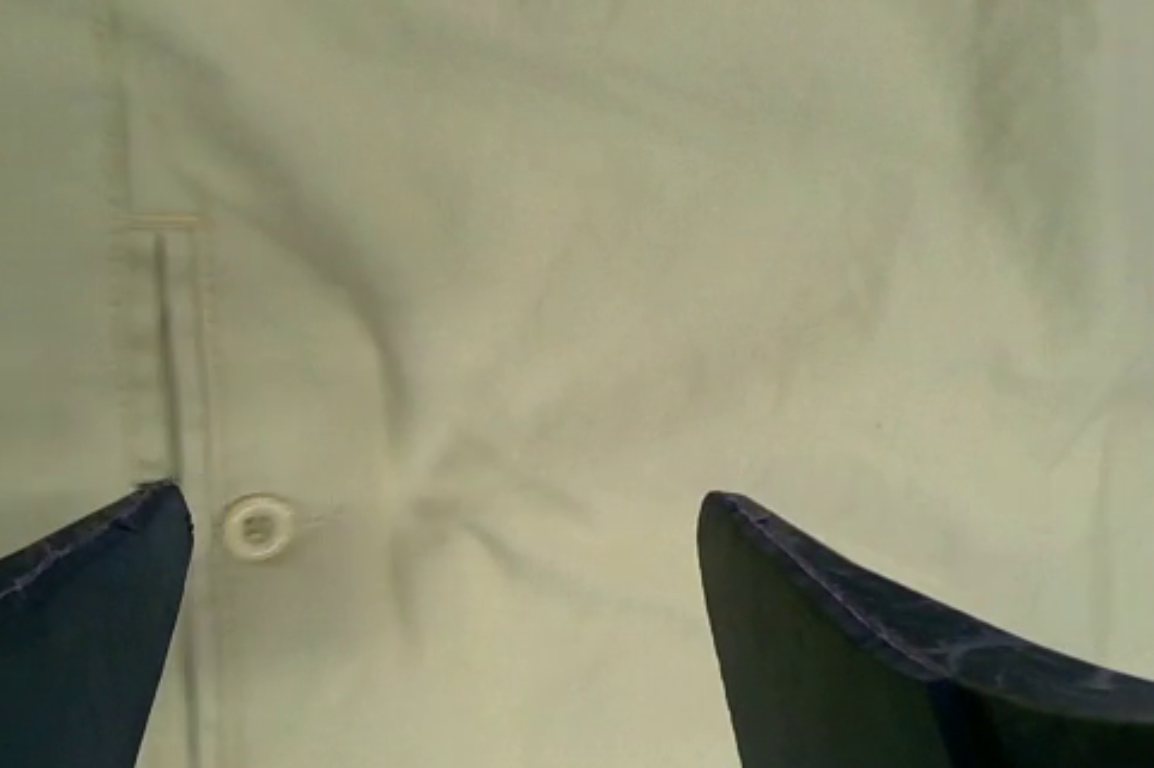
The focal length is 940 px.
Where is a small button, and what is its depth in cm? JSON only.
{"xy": [257, 522], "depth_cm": 21.5}
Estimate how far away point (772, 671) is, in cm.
11.4
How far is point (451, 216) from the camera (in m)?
0.205
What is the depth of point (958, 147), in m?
0.239
